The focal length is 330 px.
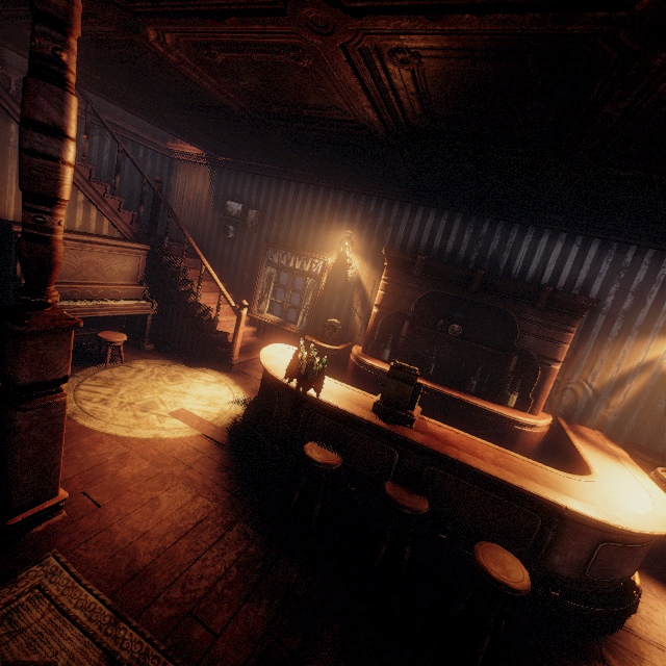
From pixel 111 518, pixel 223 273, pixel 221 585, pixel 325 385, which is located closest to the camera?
pixel 221 585

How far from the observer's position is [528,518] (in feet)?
10.1

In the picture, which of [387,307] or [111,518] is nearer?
[111,518]

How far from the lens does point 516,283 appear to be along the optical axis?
4957 millimetres

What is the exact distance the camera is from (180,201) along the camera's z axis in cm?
797

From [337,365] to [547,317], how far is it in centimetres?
348

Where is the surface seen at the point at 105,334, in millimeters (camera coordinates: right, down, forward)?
(-3518, 24, 5152)

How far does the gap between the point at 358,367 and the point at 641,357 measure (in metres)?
4.20

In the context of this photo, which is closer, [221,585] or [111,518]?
[221,585]

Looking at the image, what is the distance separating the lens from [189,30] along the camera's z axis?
2.70 meters

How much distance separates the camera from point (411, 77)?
8.31ft

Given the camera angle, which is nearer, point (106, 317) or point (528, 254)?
point (528, 254)

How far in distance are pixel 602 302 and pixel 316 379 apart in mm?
4452

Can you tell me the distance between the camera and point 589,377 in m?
5.16

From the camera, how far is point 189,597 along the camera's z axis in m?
2.34

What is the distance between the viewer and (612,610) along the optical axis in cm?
303

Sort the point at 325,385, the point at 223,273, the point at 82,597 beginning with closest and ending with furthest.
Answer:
the point at 82,597 → the point at 325,385 → the point at 223,273

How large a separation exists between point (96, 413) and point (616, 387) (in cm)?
721

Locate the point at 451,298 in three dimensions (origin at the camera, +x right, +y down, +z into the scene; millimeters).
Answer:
(2046, -604, 5770)

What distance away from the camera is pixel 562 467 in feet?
14.9

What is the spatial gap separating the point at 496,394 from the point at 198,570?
4708 millimetres

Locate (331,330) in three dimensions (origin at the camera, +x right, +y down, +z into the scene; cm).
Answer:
(-3, -5, 610)

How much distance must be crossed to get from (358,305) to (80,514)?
4.99m
